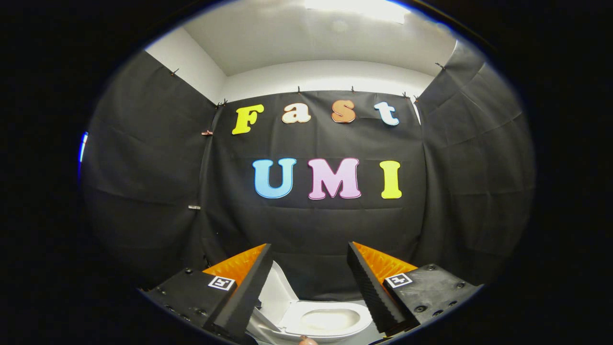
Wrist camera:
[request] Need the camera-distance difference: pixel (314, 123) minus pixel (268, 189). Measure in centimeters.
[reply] 18.0
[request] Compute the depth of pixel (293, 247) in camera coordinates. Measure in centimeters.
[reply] 93.8
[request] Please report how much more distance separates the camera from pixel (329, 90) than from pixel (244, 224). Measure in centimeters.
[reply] 37.9
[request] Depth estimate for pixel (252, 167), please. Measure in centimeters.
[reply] 113.1
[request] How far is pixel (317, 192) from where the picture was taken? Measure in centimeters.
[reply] 102.4
